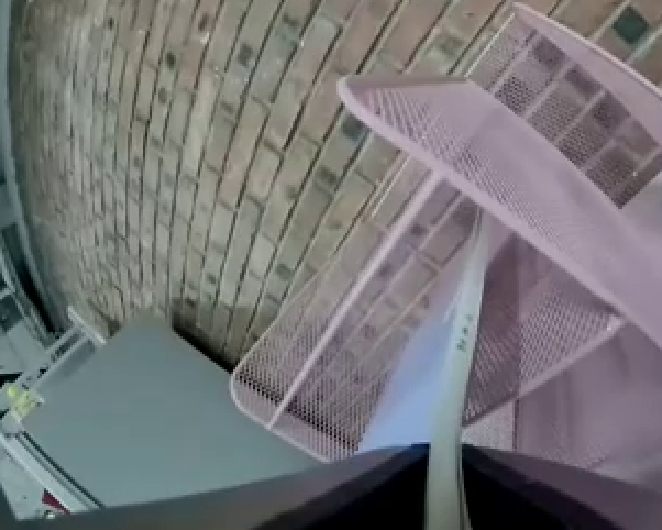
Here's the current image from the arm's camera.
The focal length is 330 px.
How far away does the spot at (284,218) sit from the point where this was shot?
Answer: approx. 68 cm
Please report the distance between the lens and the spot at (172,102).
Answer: approx. 67 cm
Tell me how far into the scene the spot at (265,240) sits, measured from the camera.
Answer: approx. 74 cm
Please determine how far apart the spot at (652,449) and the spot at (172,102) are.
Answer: approx. 86 cm
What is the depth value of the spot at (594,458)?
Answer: approx. 12 cm
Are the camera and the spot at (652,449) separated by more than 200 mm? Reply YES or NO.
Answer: NO
